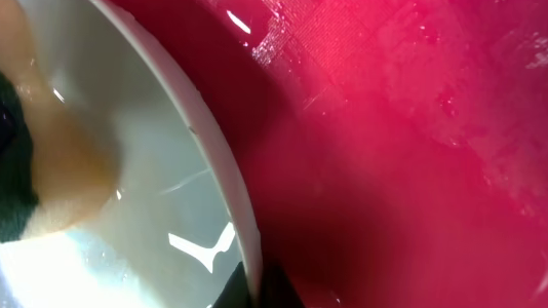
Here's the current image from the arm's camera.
Operator: How far is the spot at pixel [208, 18] from me, looking through this camera in millimetres? Format: JSON
Robot: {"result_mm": 85}
Operator: Where along the depth axis is the spot at pixel [392, 69], counting from the camera in millimetres? Format: JSON
Robot: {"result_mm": 71}
Operator: I'd like to know which is nearer the camera: the spot at pixel [37, 295] or the spot at pixel [454, 91]. Format: JSON
Robot: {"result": "spot at pixel [454, 91]"}
Operator: How far does the camera sit from the spot at pixel [274, 210] in millimetres? Format: JSON
Robot: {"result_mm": 91}
Operator: Range to the spot at pixel [93, 222] in millimetres? Format: JSON
Robot: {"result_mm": 119}
Operator: Give me the depth of the spot at pixel [521, 155]. Report lengths in millimetres. Format: JSON
Robot: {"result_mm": 65}
